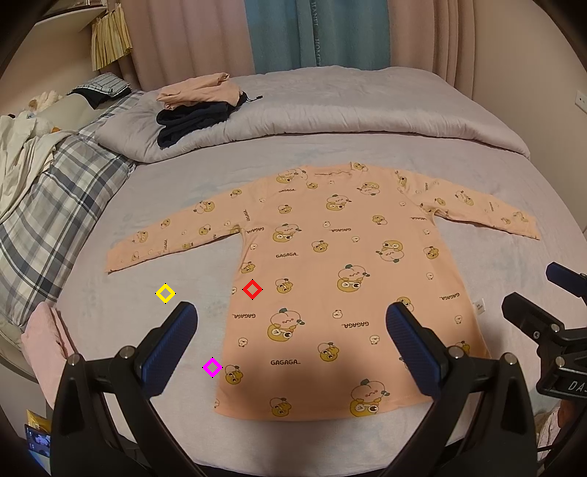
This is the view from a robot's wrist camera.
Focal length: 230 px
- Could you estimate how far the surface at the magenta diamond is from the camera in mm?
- 243 millimetres.
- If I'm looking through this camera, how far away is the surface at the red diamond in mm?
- 310 millimetres.
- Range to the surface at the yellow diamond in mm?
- 319 millimetres.
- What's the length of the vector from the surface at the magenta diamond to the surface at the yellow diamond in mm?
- 151 millimetres.
